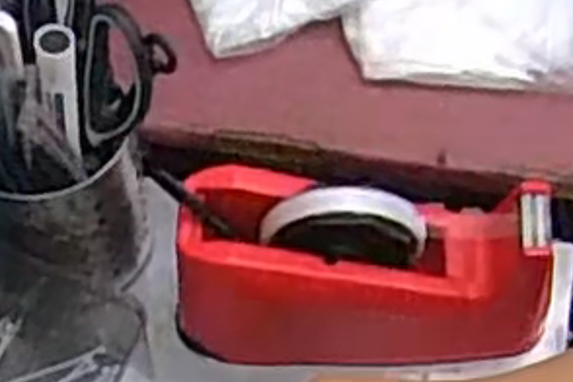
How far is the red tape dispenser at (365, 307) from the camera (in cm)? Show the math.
Edge pixels: (175, 261), (553, 282)
Physical span ≈ 20.2 cm
Span in pixels = √((553 − 175)² + (282 − 261)²) = 379 px
Focal length ≈ 1220 px
Depth = focal length × physical span ÷ span in pixels = 1220 × 20.2 ÷ 379 = 65.0 cm
